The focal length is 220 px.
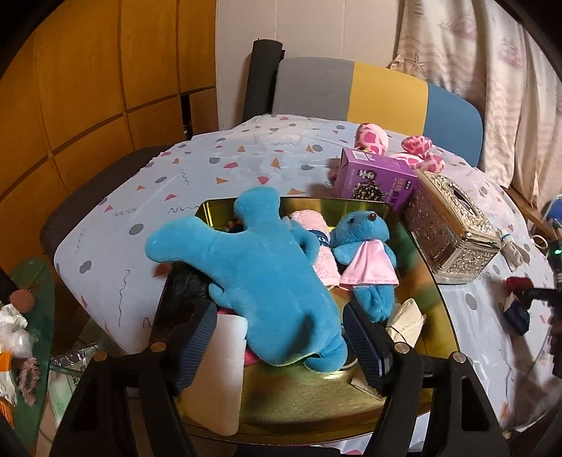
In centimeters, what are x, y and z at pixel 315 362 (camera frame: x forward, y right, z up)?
(15.4, 2.9, -9.4)

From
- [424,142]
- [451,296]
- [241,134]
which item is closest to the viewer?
[451,296]

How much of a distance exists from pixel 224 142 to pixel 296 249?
54.6 centimetres

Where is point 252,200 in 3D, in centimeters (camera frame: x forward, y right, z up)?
(24.1, -3.0, 5.1)

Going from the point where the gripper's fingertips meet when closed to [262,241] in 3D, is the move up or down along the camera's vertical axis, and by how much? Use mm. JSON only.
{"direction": "up", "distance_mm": 38}

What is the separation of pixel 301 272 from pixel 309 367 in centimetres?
8.0

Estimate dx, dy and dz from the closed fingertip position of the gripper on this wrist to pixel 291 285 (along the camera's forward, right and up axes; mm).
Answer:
(40, 10, 3)

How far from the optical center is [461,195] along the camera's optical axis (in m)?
0.253

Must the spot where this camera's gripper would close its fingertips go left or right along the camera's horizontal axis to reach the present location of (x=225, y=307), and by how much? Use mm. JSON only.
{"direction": "left", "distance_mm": 47}

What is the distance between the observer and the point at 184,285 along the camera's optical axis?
0.193m

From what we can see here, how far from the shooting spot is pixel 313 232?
262 millimetres

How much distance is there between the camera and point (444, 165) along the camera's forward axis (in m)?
0.289

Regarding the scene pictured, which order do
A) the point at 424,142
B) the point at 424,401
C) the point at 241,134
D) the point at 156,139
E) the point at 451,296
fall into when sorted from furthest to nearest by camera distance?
the point at 156,139, the point at 241,134, the point at 424,142, the point at 451,296, the point at 424,401

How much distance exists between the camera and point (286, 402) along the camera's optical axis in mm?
161

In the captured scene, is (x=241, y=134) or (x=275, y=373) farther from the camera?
(x=241, y=134)

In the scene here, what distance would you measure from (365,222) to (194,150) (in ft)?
1.779

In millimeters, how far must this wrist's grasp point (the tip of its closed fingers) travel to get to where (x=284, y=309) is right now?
33

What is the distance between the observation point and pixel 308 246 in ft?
0.761

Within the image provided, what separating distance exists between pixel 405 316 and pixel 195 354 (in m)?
0.201

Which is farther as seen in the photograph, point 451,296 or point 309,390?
point 451,296

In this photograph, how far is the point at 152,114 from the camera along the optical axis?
0.768m

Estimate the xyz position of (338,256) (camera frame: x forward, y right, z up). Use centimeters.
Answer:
(25.1, 7.1, -1.3)

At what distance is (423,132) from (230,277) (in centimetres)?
108.1

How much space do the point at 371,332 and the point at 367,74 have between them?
1.117 meters

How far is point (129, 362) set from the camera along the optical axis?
6.1cm

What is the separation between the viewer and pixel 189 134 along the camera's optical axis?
3.594ft
